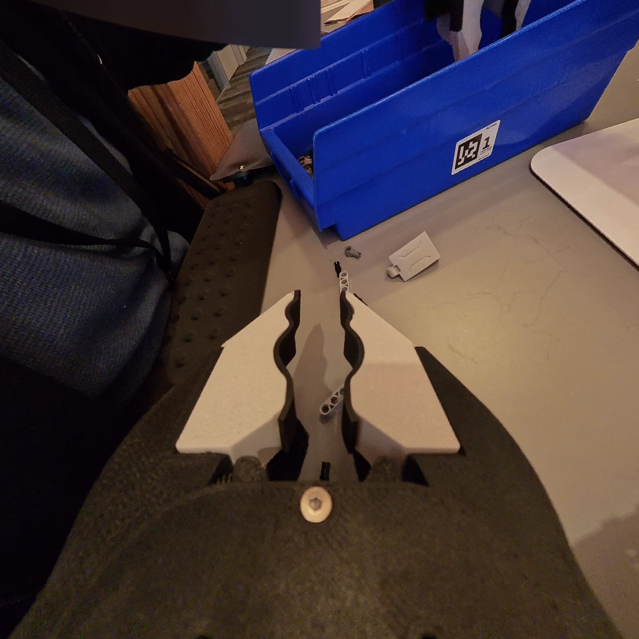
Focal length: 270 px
Question: Tell me the distance from the camera to the grey panel at [415, 256].
Answer: About 21.0 centimetres from the camera.

Question: Estimate the distance from the camera to the short grey holed beam at [331, 402].
Answer: That's 17.4 centimetres.

Question: I'm trying to figure out if the grey table at [484, 345] or the white board at [594, 179] is closer to the camera. Which?
Answer: The closer one is the grey table.

Question: I want to know how far the spot at [123, 454] is from the camera.
Answer: It's 6.1 centimetres away.

Question: What's the depth to the blue bin at [397, 148]?
Answer: Maybe 20.3 centimetres.

Question: Which lies at a shorter distance from the camera: the spot at [253, 450] or the small grey connector at [352, 252]?
Answer: That would be the spot at [253, 450].

